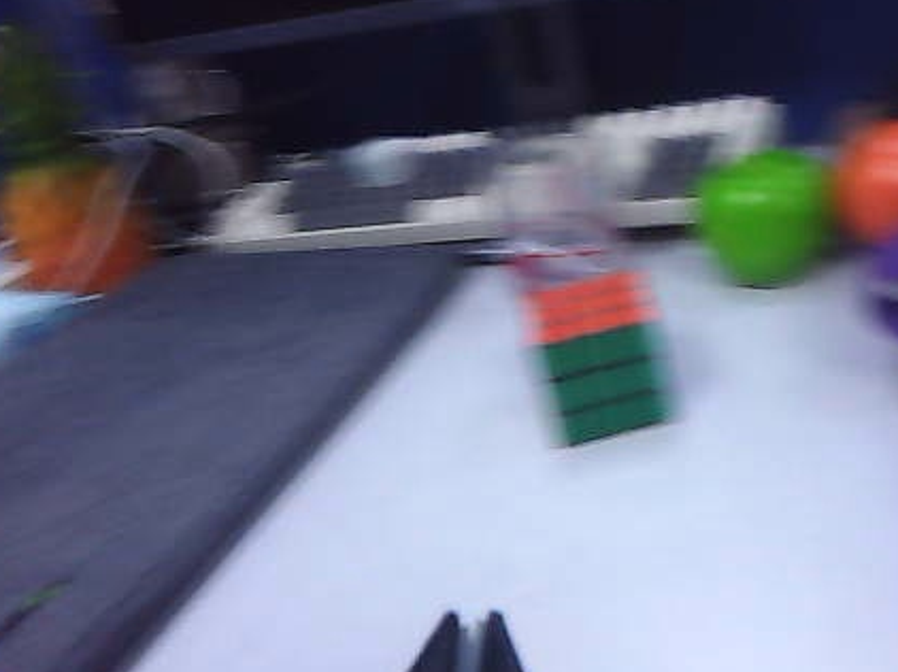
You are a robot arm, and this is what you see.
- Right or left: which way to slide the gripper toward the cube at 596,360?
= right
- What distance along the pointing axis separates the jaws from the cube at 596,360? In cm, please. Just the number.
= 29.7
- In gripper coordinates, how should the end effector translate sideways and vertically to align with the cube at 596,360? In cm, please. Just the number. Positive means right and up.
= 1.9, -19.6
